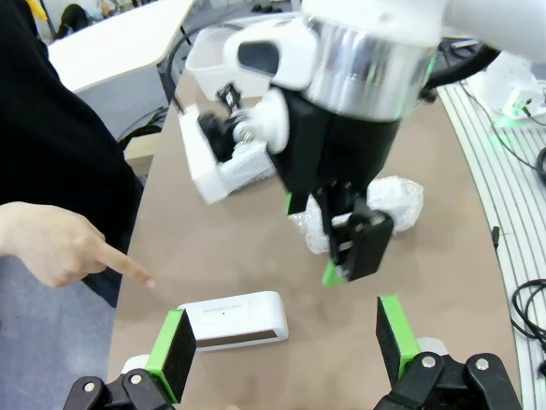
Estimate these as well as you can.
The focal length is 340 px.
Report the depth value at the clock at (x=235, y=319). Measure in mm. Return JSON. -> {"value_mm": 382}
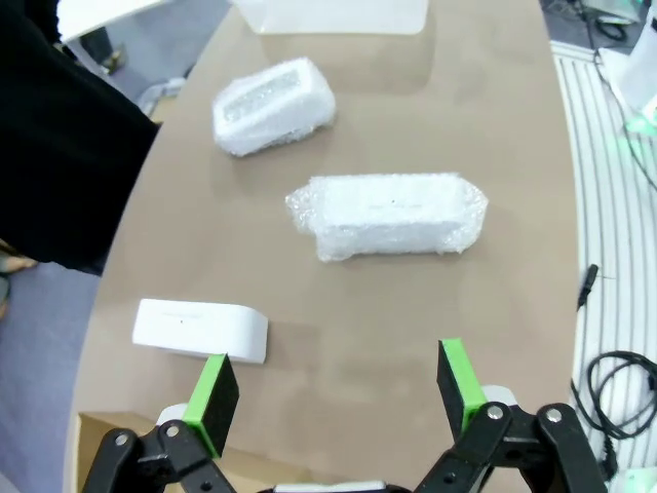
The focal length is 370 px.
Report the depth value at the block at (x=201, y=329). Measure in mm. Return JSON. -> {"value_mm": 328}
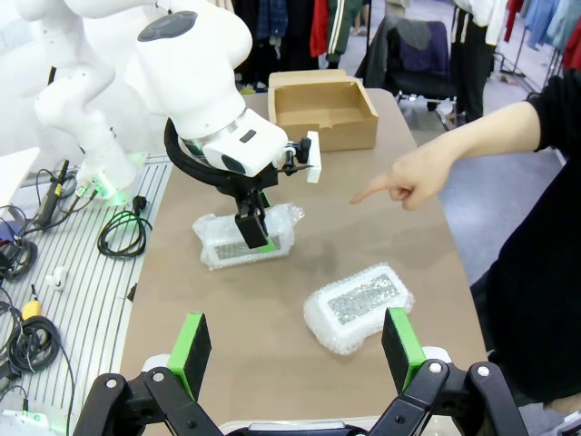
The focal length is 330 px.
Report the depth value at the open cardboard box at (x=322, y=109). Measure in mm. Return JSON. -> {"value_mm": 869}
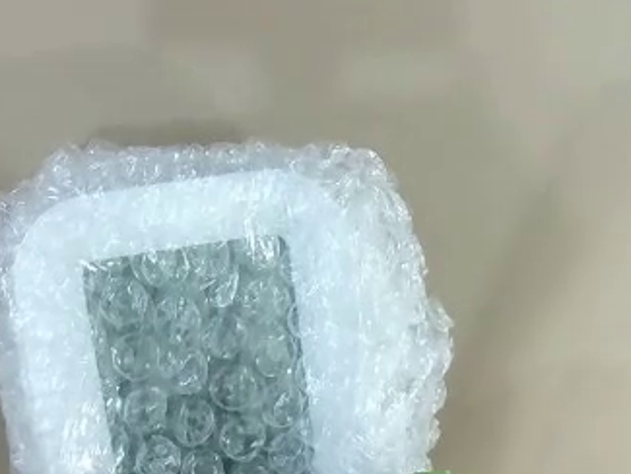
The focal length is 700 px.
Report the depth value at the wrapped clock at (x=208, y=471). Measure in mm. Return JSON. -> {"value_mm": 130}
